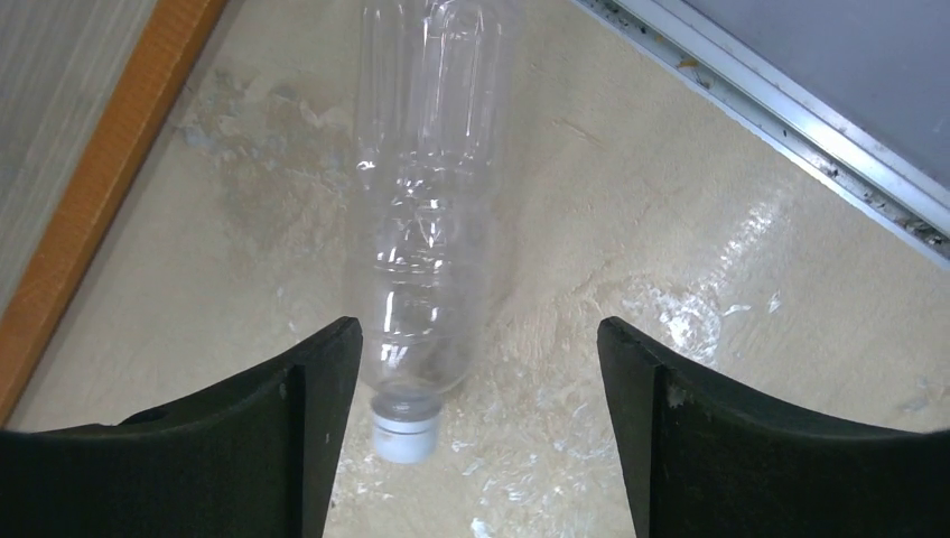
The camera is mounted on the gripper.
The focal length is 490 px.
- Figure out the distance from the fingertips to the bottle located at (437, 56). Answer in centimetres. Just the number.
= 14.4
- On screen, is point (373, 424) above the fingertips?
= no
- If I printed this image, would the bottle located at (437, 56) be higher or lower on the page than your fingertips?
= higher
